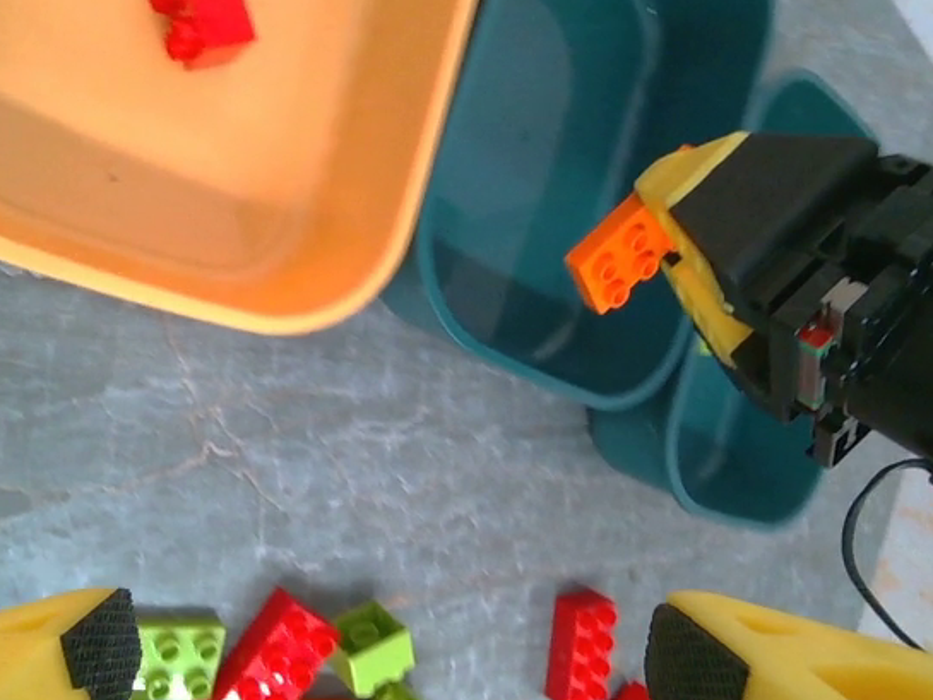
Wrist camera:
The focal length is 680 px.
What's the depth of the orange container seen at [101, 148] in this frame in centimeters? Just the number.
23.8

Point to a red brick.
[201, 2]

